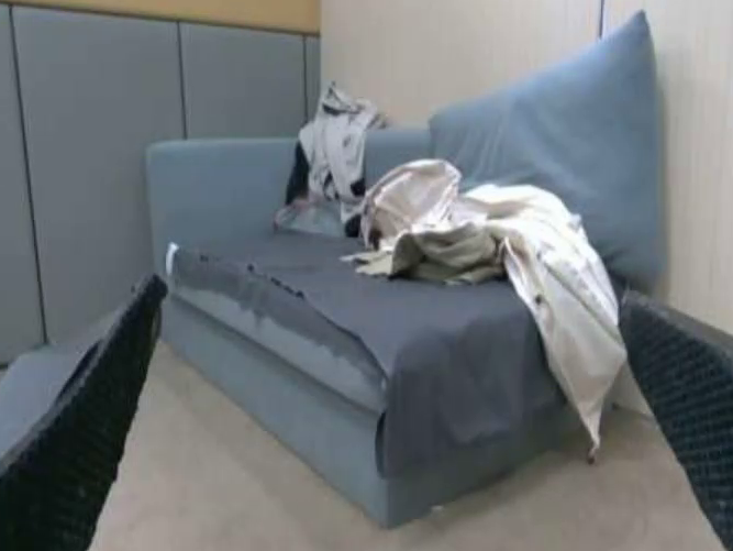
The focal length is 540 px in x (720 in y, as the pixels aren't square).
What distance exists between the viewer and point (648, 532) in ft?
2.913

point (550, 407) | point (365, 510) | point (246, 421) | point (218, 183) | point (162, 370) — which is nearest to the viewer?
point (365, 510)

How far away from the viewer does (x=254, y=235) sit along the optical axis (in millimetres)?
1773

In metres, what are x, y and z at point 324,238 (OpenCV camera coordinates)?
(-0.136, -0.085, 1.696)

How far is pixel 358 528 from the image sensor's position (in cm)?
91.8

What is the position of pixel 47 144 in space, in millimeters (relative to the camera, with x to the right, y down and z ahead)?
(-1008, -309, 1668)

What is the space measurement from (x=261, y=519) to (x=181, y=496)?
18.5 cm

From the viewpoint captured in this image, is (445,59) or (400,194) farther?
(445,59)

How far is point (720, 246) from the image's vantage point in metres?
1.120

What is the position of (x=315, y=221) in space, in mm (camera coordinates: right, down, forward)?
(-176, -134, 1832)

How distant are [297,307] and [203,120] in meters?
1.127

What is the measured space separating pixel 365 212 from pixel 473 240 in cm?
42.5

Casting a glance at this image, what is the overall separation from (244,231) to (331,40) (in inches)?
27.55

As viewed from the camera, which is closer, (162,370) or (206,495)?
(206,495)

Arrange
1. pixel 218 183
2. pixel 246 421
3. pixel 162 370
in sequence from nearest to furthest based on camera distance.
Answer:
1. pixel 246 421
2. pixel 162 370
3. pixel 218 183

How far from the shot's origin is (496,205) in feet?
3.964

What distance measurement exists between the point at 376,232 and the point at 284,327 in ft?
1.562

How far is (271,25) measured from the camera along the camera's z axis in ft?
6.781

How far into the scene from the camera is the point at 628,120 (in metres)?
1.151

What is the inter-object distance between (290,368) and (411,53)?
1.026 meters

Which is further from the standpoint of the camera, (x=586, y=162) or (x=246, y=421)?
(x=246, y=421)

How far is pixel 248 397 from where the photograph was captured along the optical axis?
131.8 centimetres

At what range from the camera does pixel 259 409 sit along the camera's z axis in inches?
49.99
